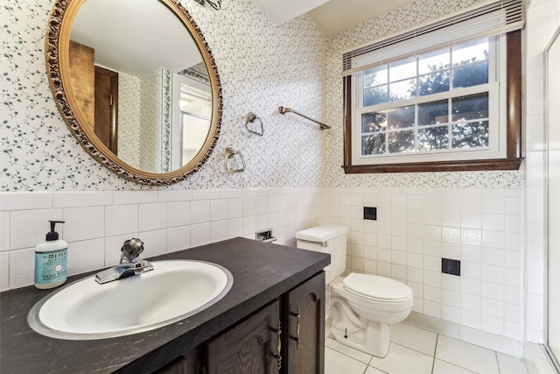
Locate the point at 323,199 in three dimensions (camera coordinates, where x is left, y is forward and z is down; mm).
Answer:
(-415, 2250, 117)

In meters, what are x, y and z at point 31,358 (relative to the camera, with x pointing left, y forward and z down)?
(0.42, 0.40, 0.29)

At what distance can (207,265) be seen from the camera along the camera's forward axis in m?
0.86

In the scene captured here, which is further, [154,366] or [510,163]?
[510,163]

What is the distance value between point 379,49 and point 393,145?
0.83 m

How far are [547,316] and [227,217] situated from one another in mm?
1976

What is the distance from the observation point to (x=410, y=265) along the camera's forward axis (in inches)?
74.0

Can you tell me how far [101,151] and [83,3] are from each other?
515 mm

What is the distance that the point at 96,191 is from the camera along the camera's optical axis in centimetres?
84

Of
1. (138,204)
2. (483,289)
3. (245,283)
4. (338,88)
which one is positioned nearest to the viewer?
(245,283)

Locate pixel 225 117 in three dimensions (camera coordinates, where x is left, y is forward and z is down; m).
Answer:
(0.31, 1.31, -0.39)

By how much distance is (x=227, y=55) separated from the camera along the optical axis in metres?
1.33

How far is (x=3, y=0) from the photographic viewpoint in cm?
67

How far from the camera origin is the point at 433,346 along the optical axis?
1621mm

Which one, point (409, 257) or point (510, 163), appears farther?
point (409, 257)

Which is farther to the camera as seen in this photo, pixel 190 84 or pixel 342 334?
pixel 342 334

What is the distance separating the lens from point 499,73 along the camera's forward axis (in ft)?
5.28

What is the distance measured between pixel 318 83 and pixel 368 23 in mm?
659

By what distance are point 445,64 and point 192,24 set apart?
1.84 metres

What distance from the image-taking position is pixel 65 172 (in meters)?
0.77

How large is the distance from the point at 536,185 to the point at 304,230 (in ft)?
4.79

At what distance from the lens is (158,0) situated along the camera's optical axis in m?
1.01

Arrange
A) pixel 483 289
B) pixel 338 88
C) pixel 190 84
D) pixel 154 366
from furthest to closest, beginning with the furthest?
pixel 338 88, pixel 483 289, pixel 190 84, pixel 154 366
